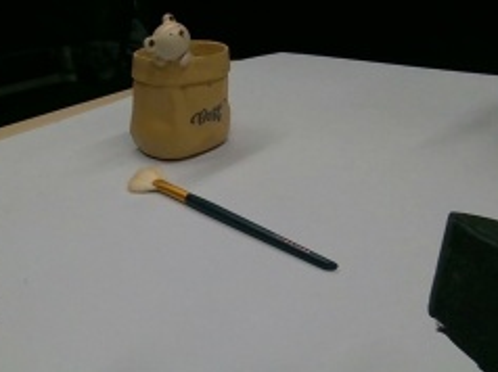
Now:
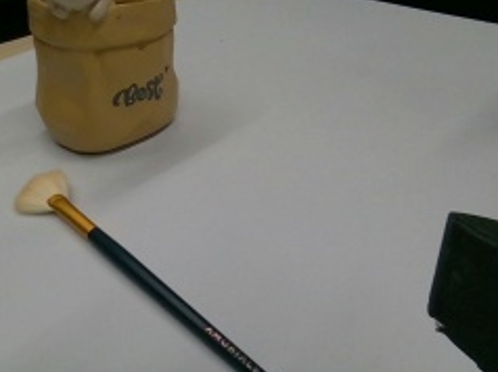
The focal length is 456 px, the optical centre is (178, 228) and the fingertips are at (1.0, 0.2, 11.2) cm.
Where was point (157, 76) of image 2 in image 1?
[219, 104]
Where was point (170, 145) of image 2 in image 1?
[227, 154]
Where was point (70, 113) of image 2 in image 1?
[160, 130]
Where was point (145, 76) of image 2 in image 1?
[211, 104]
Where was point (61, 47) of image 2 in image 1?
[158, 85]
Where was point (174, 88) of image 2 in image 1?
[228, 116]
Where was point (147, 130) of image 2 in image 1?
[211, 143]
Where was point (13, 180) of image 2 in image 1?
[122, 174]
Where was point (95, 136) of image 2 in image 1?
[178, 145]
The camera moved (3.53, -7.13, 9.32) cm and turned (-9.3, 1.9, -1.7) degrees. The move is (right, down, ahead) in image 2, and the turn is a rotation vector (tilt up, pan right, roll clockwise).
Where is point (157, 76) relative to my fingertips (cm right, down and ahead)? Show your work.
Match in image 1: (219, 104)
Lens distortion: small
Without the rotation = (219, 104) rotated by (9.3, -1.9, 1.7) degrees = (211, 22)
Shift in x = 211 - 157 = 54 px
Pixels from centre = 211 - 178 = 33 px
Depth = (focal length * move right - pixels from centre * move ahead) / shift = (456 * 3.53 - 33 * 9.32) / 54 = (1609.68 - 307.56) / 54 = 1302.12 / 54 = 24.1 cm
Right of the camera = (x - centre x) * depth / focal length = (157 - 178) * 24.1 / 456 = -1.1 cm
Down from the camera = (y - centre y) * depth / focal length = (76 - 228) * 24.1 / 456 = -8.0 cm
From the fingertips = (right, down, depth) - fingertips = (-1.1, -8.0, 24.1) - (1.0, 0.2, 11.2) = (-2.1, -8.2, 12.9) cm
Between the fingers? no
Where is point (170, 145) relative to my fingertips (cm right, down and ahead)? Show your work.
Match in image 1: (227, 154)
Lens distortion: small
Without the rotation = (227, 154) rotated by (9.3, -1.9, 1.7) degrees = (217, 77)
Shift in y = 77 - 145 = -68 px
Pixels from centre = 77 - 228 = -151 px
Depth = (focal length * move down - pixels from centre * move ahead) / shift = (456 * (-7.13) - (-151) * 9.32) / (-68) = (-3251.28 - (-1407.32)) / (-68) = -1843.96 / (-68) = 27.1 cm
Right of the camera = (x - centre x) * depth / focal length = (170 - 178) * 27.1 / 456 = -0.5 cm
Down from the camera = (y - centre y) * depth / focal length = (145 - 228) * 27.1 / 456 = -4.9 cm
From the fingertips = (right, down, depth) - fingertips = (-0.5, -4.9, 27.1) - (1.0, 0.2, 11.2) = (-1.5, -5.1, 15.9) cm
Between the fingers? no
